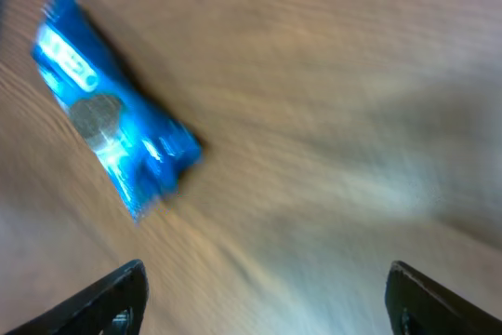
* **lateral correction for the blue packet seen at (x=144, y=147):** left
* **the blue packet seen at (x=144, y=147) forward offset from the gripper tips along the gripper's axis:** 7.7 centimeters
